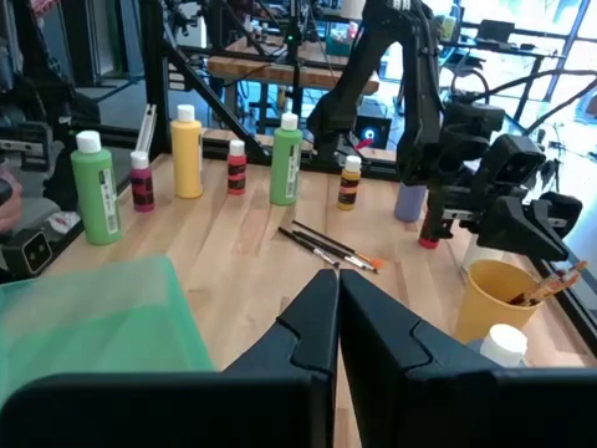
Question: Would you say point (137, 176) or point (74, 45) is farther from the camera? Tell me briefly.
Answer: Comparing how far point (137, 176) and point (74, 45) are from the camera, the farther is point (74, 45).

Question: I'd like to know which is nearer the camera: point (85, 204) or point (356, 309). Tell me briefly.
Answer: Of point (85, 204) and point (356, 309), the shallower in depth is point (356, 309).

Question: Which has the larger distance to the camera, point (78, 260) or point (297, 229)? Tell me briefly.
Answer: Of the pair point (78, 260) and point (297, 229), the one farther out is point (297, 229).

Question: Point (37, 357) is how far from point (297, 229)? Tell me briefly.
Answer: The distance separating point (297, 229) and point (37, 357) is roughly 399 millimeters.

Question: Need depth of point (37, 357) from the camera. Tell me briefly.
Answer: Relative to the camera, point (37, 357) sits at a depth of 426 millimeters.

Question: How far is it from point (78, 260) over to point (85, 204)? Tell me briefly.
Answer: Point (85, 204) lies at a distance from point (78, 260) of about 78 millimeters.

